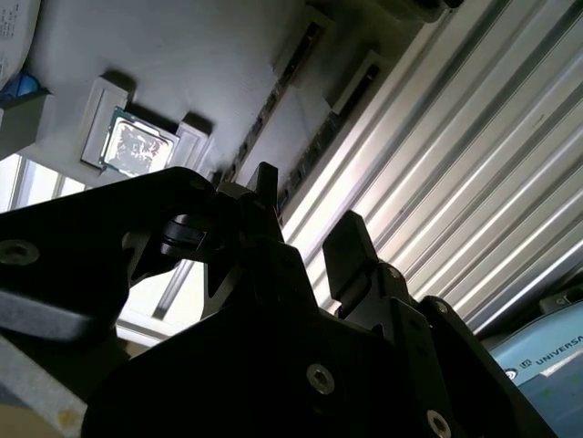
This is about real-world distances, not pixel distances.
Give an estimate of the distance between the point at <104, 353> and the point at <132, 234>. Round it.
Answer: 0.03 m
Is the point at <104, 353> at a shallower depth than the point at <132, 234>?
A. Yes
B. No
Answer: A
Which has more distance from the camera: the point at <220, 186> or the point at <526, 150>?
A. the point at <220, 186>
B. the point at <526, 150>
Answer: B
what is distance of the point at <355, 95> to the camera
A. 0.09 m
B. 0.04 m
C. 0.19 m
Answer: C
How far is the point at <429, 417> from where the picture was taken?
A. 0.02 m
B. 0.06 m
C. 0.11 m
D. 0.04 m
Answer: B
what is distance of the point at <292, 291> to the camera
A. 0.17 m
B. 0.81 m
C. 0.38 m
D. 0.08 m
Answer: D
